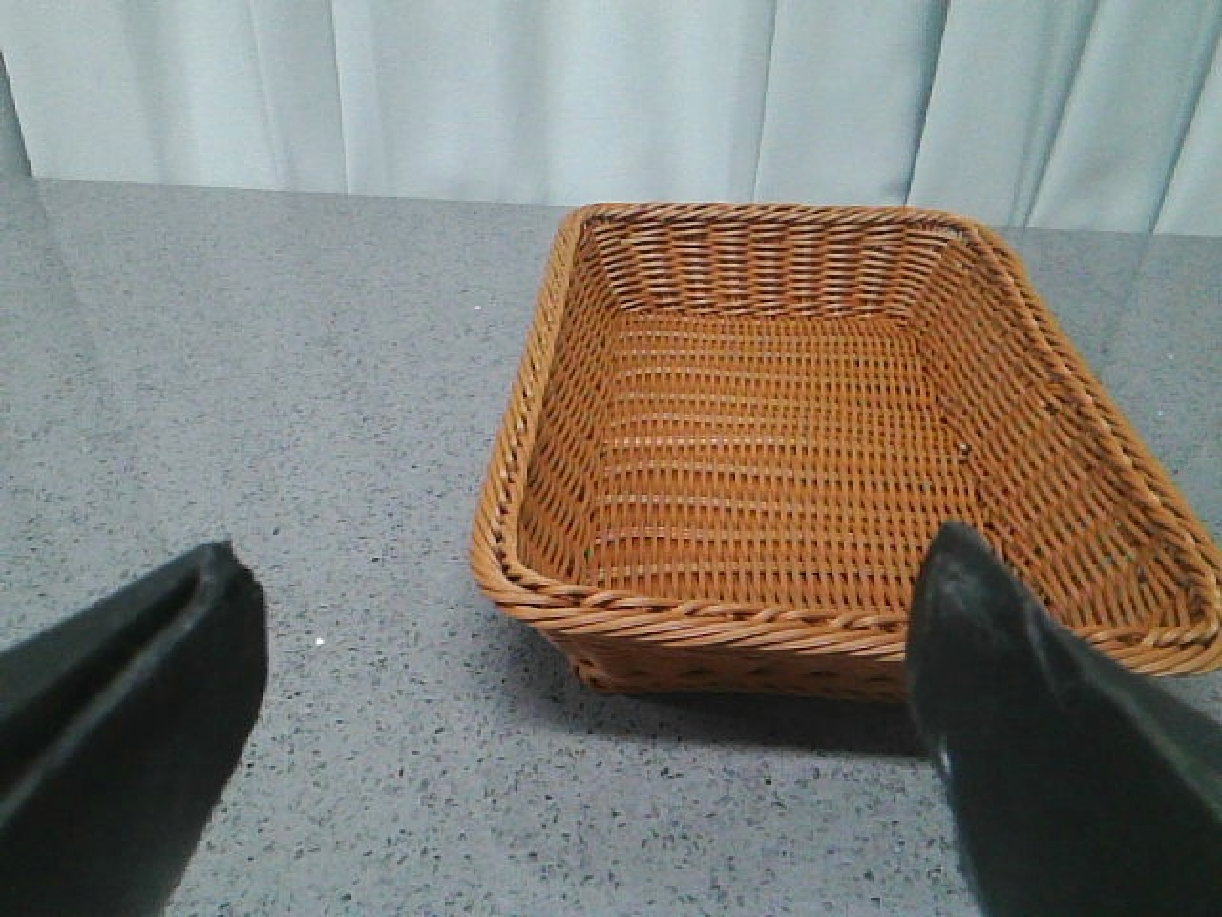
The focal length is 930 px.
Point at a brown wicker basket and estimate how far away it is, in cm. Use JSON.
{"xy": [766, 392], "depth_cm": 48.8}
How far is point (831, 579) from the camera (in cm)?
37.4
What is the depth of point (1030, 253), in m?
0.684
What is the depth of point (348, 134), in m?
0.710
